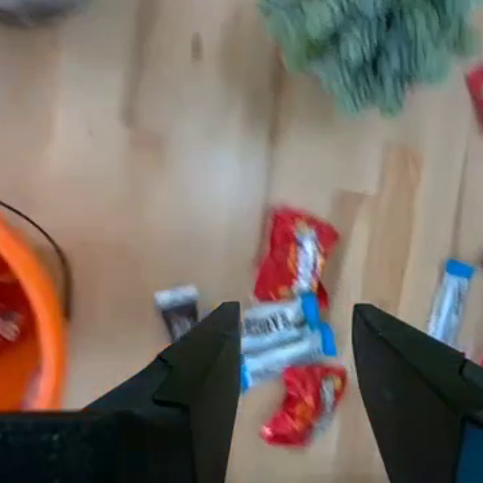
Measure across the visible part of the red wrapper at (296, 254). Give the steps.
Real size ≈ 7.0 cm
Edge pixels: (290, 297), (303, 212)
Size in pixels = √((303 - 290)² + (297 - 212)²) = 86 px
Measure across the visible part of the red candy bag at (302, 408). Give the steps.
Real size ≈ 6.9 cm
Edge pixels: (289, 444), (320, 365)
Size in pixels = √((320 - 289)² + (444 - 365)²) = 85 px
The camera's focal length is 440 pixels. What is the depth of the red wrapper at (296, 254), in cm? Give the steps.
Distance = focal length · real size / size in pixels = 440 · 7.0 / 86 = 35.8 cm
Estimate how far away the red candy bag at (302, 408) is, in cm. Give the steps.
Distance = focal length · real size / size in pixels = 440 · 6.9 / 85 = 35.7 cm
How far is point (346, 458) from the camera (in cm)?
39.7
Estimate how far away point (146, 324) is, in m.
0.336
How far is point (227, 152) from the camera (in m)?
0.343
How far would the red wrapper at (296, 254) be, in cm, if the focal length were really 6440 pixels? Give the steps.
Distance = focal length · real size / size in pixels = 6440 · 7.0 / 86 = 524.2 cm
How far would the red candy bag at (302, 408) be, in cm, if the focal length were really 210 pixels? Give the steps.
Distance = focal length · real size / size in pixels = 210 · 6.9 / 85 = 17.0 cm
